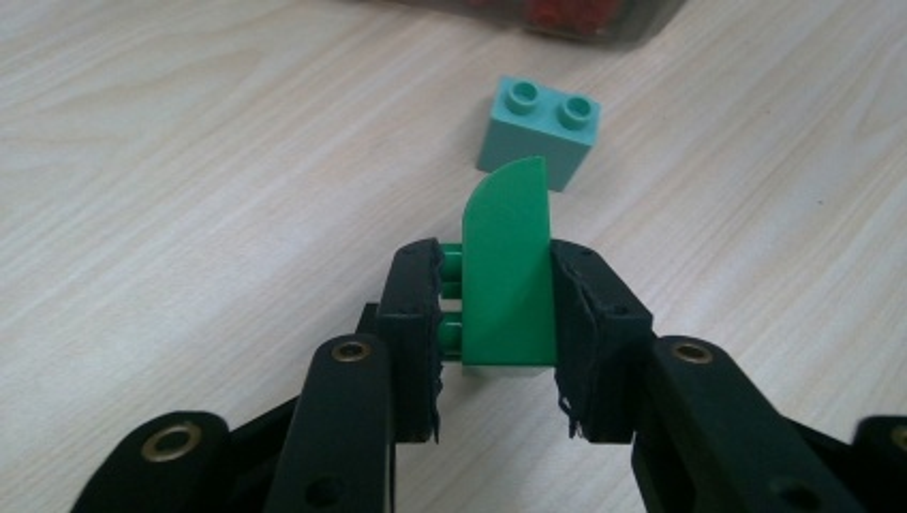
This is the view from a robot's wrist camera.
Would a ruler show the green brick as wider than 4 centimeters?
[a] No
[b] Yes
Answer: a
